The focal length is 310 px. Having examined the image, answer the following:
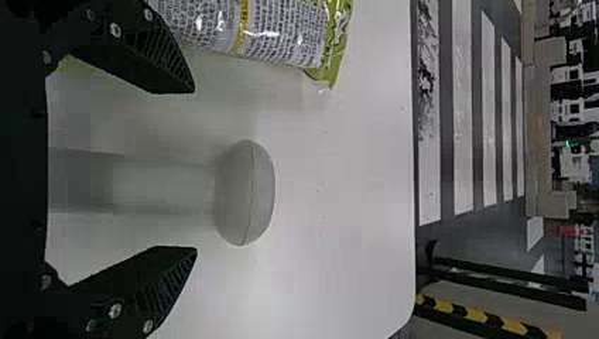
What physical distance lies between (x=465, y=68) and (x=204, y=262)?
3417 mm

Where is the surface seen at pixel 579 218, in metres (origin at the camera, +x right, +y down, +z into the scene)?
(9.629, 1.750, 10.632)

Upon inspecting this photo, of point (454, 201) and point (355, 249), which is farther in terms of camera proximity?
point (454, 201)

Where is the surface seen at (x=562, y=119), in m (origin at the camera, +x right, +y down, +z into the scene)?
(6.095, -1.154, 7.166)

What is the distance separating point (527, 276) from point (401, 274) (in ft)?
6.851

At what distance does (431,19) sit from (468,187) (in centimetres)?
163.4

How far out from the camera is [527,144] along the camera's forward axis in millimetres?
5387

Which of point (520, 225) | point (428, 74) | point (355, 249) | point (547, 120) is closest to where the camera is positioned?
point (355, 249)

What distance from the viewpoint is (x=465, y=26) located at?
9.943ft

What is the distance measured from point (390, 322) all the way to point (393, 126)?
0.904 ft

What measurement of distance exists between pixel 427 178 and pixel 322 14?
230.1cm

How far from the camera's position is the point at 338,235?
13.60 inches

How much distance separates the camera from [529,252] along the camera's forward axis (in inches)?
212.82

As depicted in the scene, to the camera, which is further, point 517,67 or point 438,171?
point 517,67

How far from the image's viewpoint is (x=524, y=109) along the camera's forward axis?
17.329 ft

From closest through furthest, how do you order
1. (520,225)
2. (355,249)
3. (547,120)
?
(355,249), (520,225), (547,120)

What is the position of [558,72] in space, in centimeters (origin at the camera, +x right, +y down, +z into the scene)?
(583.9, -219.5, 698.1)

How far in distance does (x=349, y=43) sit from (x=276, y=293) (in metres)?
0.289

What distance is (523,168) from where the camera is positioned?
5161 mm

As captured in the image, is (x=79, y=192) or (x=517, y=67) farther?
(x=517, y=67)

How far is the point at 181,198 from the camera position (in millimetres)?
219

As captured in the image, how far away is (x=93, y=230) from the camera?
0.592ft

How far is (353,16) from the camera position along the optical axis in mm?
373
